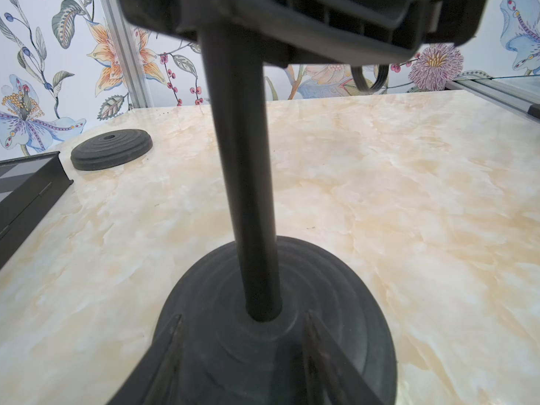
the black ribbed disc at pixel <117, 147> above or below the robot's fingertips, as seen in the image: above
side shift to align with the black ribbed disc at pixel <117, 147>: left 176 mm
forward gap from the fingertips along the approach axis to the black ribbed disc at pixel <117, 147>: 266 mm
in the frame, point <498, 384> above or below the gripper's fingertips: below
